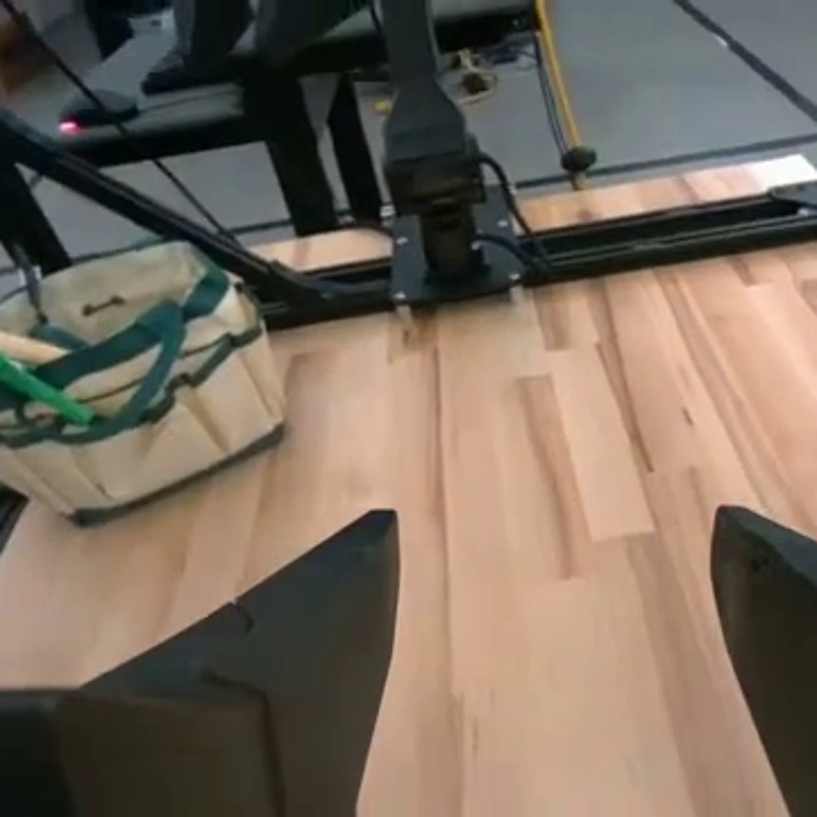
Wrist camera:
How far do I need to slide sideways to line up with the bag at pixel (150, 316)? Tell me briefly. Roughly 9 inches to the left for the bag.
Determine the axial distance between the fingertips and the bag. Tell me briefly. 14 inches more.
